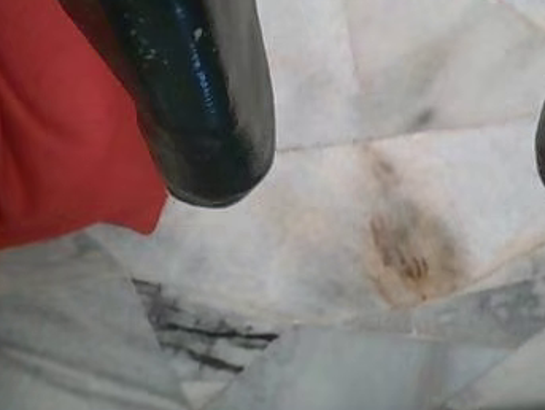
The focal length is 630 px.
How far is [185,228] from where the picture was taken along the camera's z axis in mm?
765

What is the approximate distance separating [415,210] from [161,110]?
69.0cm

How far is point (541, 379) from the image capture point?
901mm

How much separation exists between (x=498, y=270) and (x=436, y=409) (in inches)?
11.04

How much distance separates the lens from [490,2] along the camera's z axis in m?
0.584

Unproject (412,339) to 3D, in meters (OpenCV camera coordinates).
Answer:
(0.194, 0.187, 0.858)

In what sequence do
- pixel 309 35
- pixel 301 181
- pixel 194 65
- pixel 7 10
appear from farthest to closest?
pixel 301 181
pixel 309 35
pixel 7 10
pixel 194 65

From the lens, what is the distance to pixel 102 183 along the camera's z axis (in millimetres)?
652

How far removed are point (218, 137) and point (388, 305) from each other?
77.8 cm

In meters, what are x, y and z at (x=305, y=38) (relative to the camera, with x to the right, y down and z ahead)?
(0.033, -0.164, 0.617)

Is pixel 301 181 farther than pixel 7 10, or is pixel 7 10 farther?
pixel 301 181

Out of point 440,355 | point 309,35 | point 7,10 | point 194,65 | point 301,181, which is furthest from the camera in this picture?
point 440,355

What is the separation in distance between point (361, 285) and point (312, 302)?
6.9cm

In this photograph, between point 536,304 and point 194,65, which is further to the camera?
point 536,304

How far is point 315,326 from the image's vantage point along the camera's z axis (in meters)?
0.848

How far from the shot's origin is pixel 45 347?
2.909 ft

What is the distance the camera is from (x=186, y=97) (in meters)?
0.067

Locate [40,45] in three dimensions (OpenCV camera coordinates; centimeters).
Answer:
(-19.4, -13.5, 55.3)

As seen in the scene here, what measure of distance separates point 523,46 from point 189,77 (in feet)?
2.041

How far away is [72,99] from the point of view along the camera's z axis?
0.580 m

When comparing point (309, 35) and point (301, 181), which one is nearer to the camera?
point (309, 35)

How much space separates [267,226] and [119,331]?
0.862 feet

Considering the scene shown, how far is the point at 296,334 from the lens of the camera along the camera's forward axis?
85.9cm
